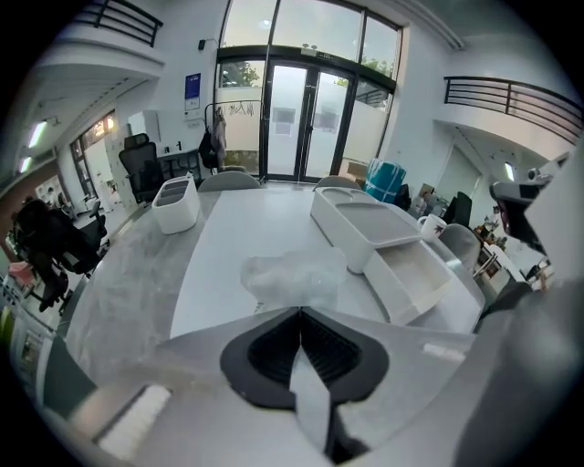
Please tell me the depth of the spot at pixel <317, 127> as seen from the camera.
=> Approximately 216.1cm.
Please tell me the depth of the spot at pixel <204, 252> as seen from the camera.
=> Approximately 25.7cm.
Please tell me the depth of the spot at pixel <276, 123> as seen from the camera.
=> Approximately 207.0cm.
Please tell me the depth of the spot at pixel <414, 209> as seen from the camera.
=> Approximately 281.1cm.
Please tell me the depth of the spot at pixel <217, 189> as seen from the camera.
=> Approximately 50.9cm.
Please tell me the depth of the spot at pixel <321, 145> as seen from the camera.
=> Approximately 239.1cm.
